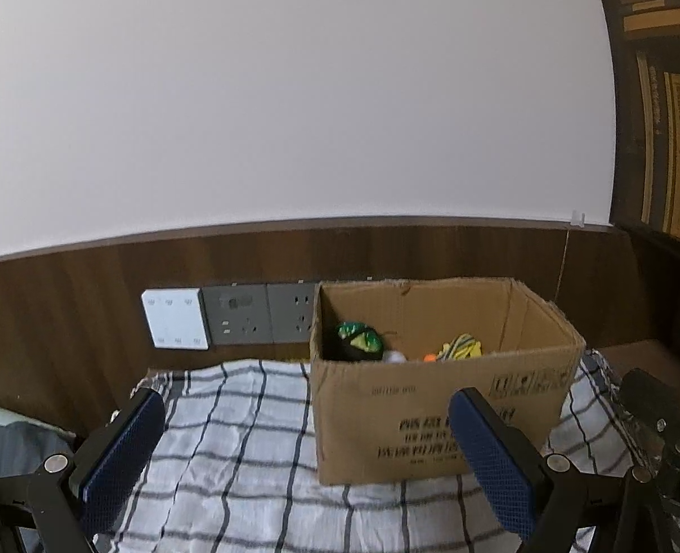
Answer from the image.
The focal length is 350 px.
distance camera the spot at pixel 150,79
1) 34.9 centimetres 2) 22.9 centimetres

1

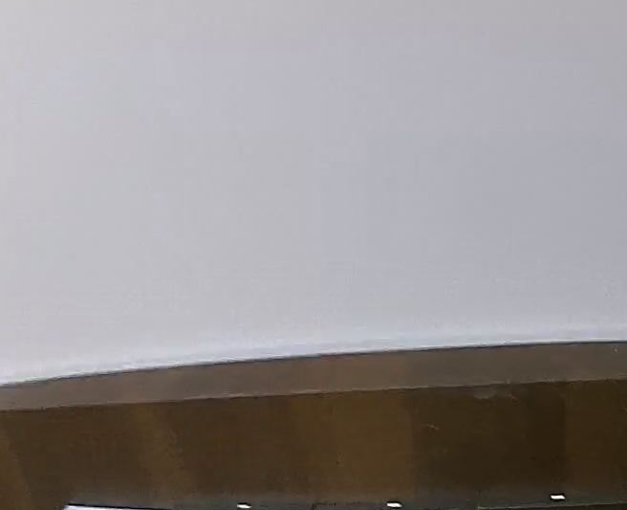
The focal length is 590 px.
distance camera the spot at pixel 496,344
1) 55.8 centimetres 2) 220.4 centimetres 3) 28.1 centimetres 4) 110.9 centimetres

3

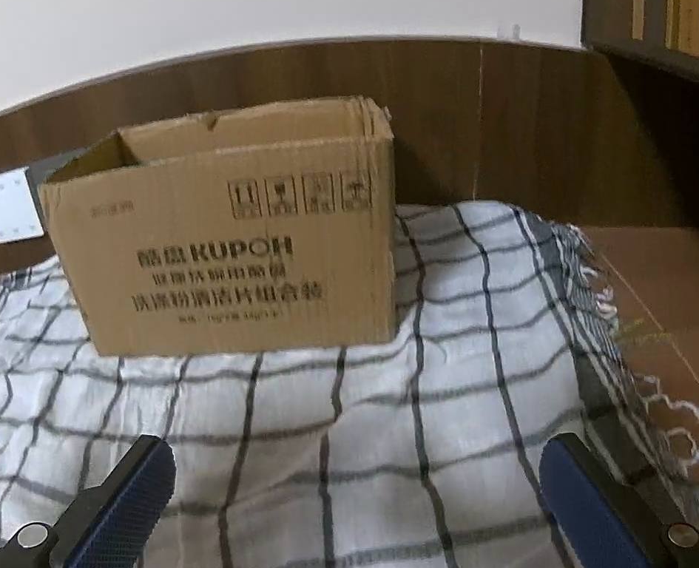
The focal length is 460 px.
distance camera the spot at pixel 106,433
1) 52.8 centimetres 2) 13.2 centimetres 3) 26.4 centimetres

3

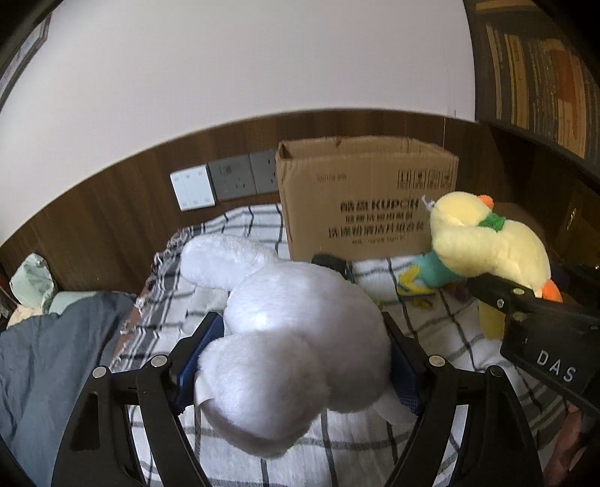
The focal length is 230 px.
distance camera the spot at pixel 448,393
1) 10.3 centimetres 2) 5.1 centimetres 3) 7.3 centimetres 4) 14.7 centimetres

2

